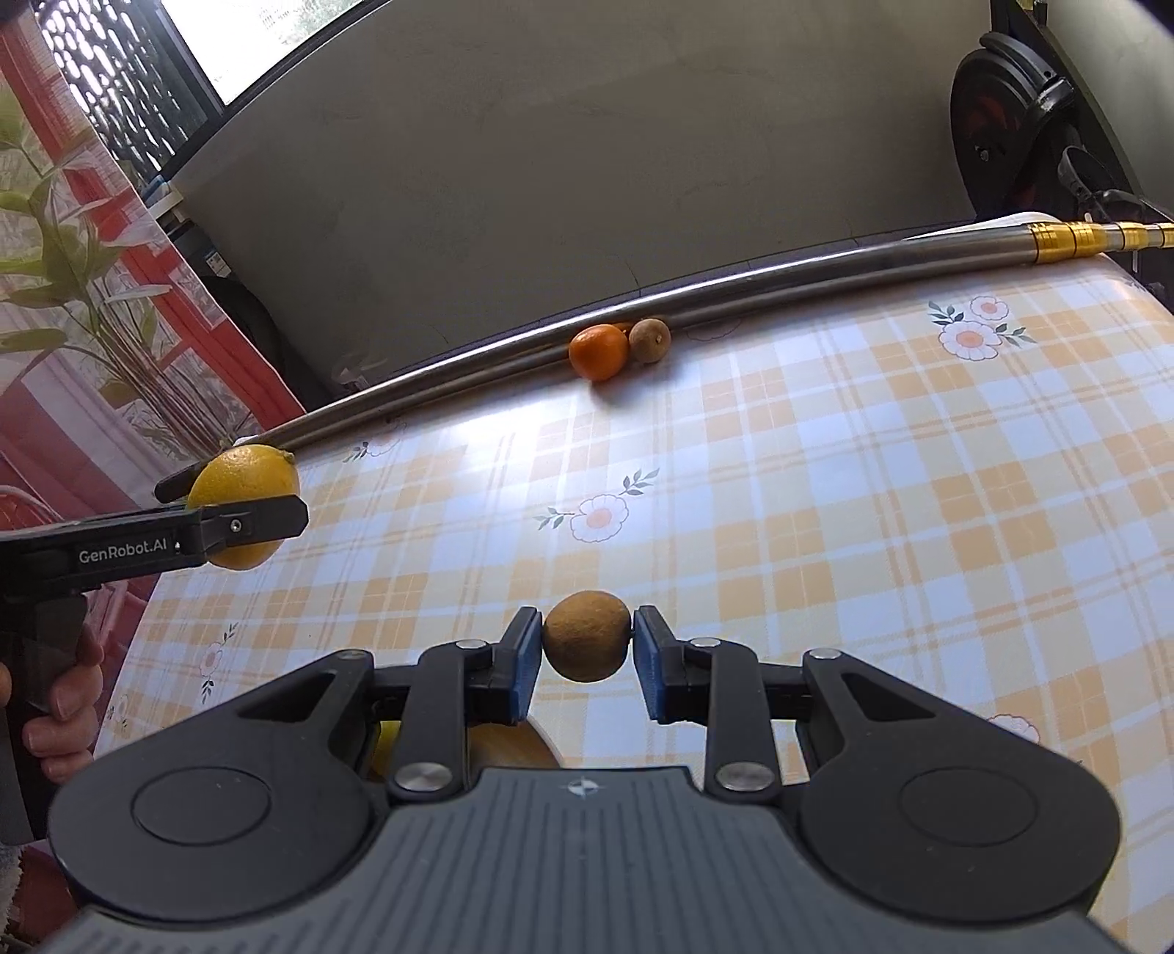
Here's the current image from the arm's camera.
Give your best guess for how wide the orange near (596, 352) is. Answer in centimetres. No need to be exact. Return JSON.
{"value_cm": 4}
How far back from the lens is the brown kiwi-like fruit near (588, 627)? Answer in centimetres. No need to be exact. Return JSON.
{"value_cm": 13}
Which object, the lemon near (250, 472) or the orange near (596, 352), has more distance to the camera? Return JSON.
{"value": "orange"}
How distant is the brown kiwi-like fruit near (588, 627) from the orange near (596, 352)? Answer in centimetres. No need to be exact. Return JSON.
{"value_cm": 24}
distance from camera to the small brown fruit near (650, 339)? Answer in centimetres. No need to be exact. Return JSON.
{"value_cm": 33}
